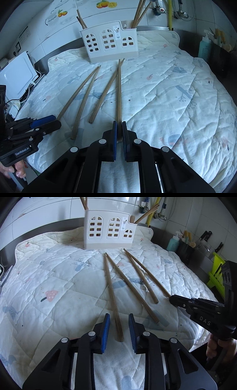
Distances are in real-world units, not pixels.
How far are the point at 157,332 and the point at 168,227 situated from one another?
74.5 cm

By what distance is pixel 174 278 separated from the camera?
0.236 metres

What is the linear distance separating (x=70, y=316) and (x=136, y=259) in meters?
0.233

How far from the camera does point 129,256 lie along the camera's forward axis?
272 millimetres

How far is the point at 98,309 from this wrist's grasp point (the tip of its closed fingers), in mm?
33

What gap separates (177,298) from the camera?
0.152 metres

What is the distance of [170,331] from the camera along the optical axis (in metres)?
0.125

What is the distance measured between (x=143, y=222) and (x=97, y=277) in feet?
1.685

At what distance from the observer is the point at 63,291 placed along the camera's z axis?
5.62 inches

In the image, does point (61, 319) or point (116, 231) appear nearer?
point (61, 319)

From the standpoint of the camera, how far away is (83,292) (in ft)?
0.495

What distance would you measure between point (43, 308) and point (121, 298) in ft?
0.453

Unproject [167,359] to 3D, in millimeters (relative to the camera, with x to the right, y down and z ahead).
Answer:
(40, 55, 53)

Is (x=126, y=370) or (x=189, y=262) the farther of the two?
(x=189, y=262)

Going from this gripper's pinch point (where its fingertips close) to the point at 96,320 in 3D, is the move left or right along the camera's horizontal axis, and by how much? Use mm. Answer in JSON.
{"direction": "left", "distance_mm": 32}

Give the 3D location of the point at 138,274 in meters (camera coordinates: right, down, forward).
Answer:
(0.046, -0.045, 0.214)

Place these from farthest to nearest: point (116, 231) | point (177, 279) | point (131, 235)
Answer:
point (131, 235) > point (116, 231) > point (177, 279)

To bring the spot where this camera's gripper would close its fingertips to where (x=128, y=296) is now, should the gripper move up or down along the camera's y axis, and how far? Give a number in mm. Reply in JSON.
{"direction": "up", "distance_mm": 29}

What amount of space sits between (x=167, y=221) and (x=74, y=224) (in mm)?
649

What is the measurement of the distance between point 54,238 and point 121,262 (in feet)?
1.069

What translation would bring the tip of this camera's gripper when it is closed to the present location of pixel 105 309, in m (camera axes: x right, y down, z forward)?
(-0.020, -0.009, 0.006)

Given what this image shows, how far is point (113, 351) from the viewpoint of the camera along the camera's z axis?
97mm

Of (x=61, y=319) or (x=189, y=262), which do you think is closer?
(x=61, y=319)

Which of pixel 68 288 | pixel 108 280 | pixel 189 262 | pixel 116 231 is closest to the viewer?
pixel 68 288

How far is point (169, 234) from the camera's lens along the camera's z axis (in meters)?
0.502

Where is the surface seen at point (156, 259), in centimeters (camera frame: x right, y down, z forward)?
(13.7, -12.2, 30.3)

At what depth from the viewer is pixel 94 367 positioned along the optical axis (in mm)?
78
